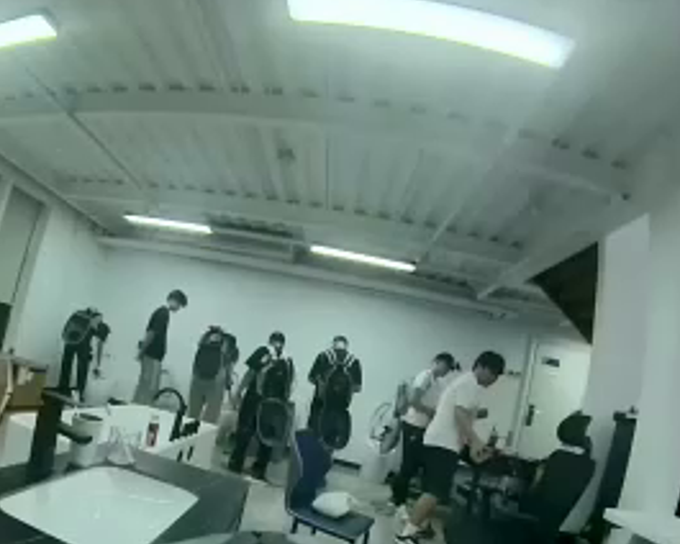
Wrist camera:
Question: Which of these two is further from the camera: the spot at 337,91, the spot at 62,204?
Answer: spot at 62,204

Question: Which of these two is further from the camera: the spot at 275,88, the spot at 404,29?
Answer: spot at 275,88

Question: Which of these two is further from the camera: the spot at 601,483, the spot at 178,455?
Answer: spot at 601,483

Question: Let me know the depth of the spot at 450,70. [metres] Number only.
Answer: 2.19

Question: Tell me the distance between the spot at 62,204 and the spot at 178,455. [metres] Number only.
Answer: 4.25

